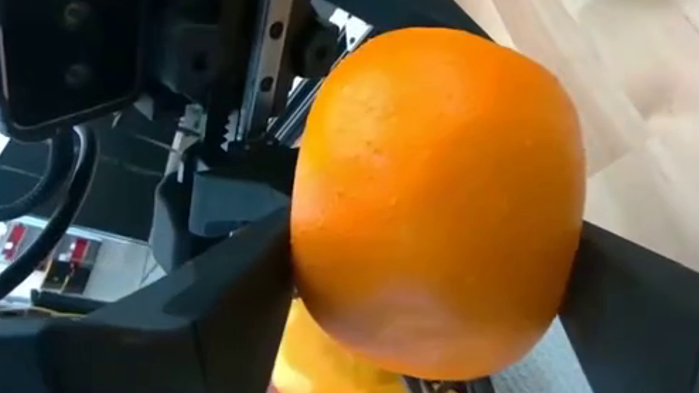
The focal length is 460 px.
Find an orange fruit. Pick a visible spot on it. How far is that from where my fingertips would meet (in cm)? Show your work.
Where the fingertips would meet: pixel (421, 227), depth ≈ 11.0 cm
Orange fruit: pixel (436, 218), depth ≈ 8.1 cm
Forward = object depth − fingertip depth = 8.1 − 11.0 = -2.9 cm
Right of the fingertips ≈ 0.0 cm
Down from the fingertips ≈ -0.6 cm
Total distance = √(forward² + right² + down²) = √((-2.9)² + 0.0² + (-0.6)²) = 3.0 cm
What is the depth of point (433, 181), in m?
0.081
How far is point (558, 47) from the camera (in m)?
0.319
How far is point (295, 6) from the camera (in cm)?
15.9
